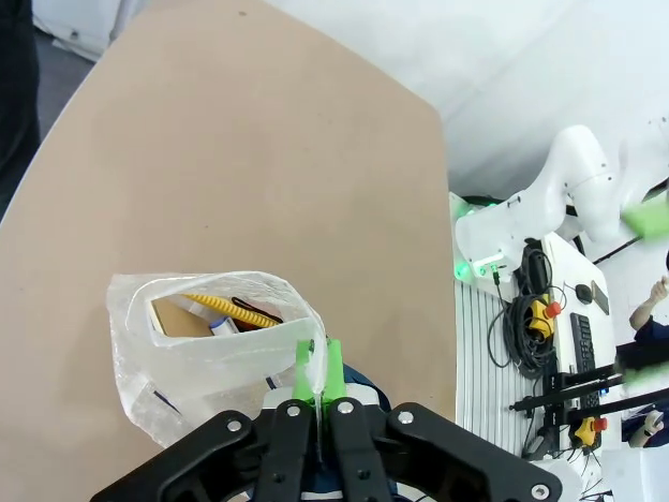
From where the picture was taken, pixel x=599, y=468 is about 873 mm away.
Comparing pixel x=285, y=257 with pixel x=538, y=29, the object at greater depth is pixel x=538, y=29.
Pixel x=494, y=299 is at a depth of 914 mm.
